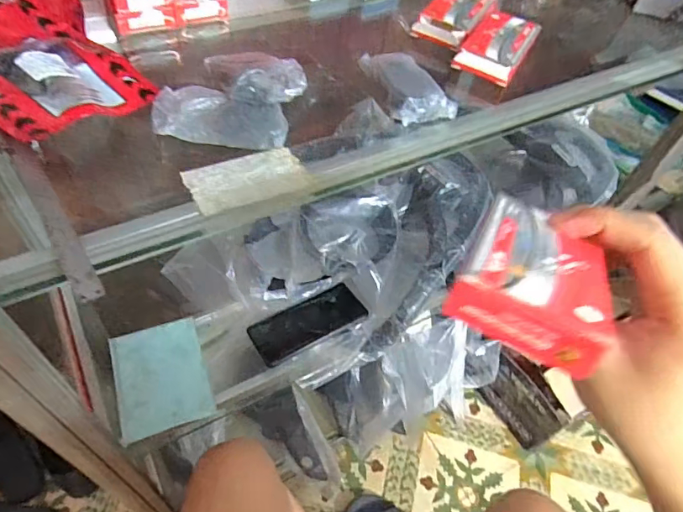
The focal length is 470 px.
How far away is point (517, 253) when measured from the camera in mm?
209

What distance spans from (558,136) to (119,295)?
36.55 inches

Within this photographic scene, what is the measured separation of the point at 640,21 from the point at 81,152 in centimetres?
65.5

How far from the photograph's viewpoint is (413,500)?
98.2 cm

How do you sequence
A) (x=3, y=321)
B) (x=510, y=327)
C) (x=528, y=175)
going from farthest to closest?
(x=528, y=175) → (x=3, y=321) → (x=510, y=327)

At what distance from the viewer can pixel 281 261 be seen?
2.327ft

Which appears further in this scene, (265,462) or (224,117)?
(265,462)

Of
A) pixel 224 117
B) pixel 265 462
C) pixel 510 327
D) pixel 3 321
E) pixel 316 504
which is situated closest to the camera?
pixel 510 327

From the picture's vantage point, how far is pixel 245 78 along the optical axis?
0.377m

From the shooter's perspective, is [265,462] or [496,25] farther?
[265,462]

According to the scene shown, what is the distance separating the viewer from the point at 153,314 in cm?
107.1

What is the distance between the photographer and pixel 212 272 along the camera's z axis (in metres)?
0.719

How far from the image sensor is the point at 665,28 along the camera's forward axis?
600mm

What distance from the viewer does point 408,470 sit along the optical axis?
1017mm

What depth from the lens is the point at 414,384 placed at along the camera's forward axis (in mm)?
938

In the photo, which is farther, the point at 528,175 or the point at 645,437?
the point at 528,175

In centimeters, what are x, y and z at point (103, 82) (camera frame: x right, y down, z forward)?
(-19.9, -14.5, 38.2)

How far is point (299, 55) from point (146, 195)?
24.17 inches

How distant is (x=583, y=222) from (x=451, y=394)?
839mm

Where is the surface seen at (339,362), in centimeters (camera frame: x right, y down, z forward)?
(-0.4, 15.0, 66.6)

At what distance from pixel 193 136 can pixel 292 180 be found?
8.7cm

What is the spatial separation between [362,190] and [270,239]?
170 millimetres

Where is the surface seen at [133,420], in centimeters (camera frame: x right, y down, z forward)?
(-26.3, 20.8, 58.1)
